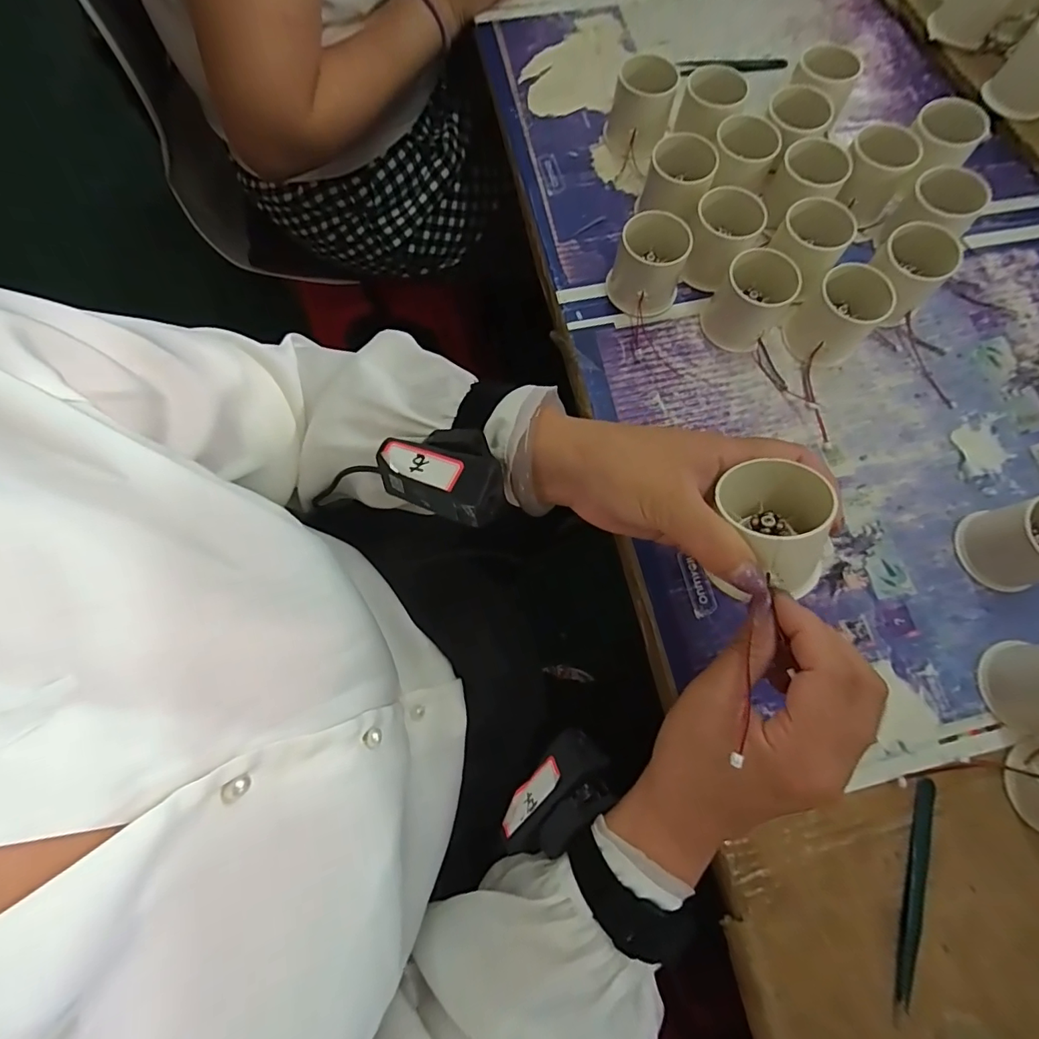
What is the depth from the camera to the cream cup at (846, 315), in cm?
37.0
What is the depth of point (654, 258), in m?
0.35
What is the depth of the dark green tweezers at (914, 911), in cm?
28.6
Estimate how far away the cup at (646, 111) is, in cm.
42.9
